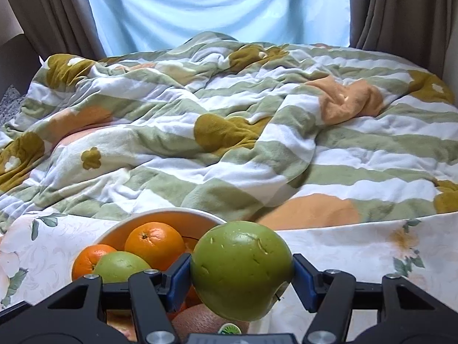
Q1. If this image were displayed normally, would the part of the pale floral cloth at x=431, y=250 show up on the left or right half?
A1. right

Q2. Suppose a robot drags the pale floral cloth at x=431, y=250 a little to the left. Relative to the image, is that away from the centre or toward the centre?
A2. toward the centre

